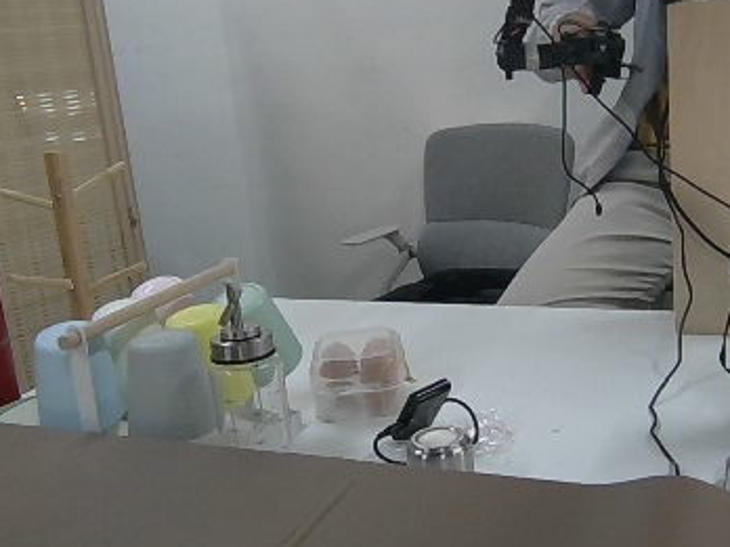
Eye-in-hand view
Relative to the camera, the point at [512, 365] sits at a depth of 44.3 in.
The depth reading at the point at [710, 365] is 41.5 in.
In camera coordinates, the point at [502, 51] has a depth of 52.0 in.
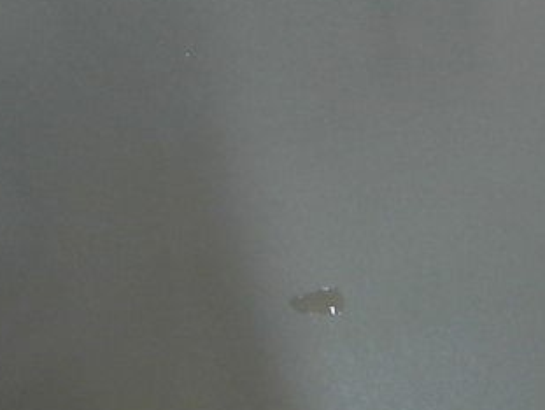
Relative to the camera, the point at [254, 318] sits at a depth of 13.6 in.
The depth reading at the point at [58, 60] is 13.2 in.
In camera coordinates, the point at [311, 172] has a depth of 13.2 in.
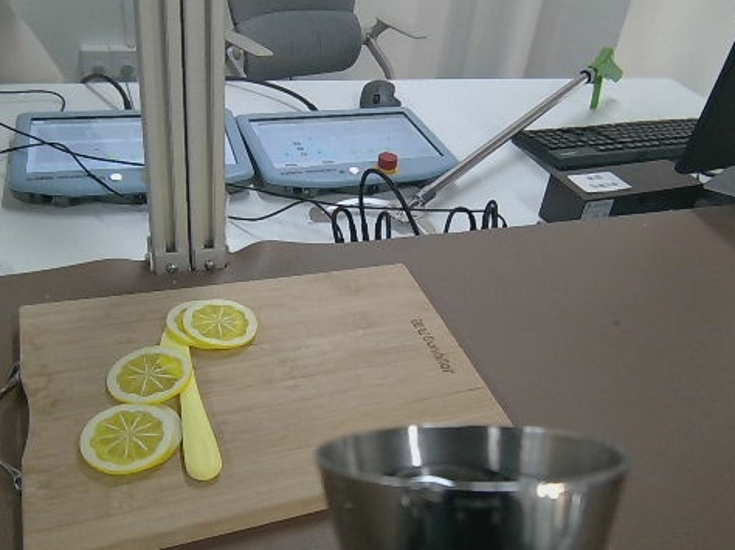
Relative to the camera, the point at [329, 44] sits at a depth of 87.1 in.
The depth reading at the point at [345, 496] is 8.3 in.
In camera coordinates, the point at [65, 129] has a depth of 40.4 in.
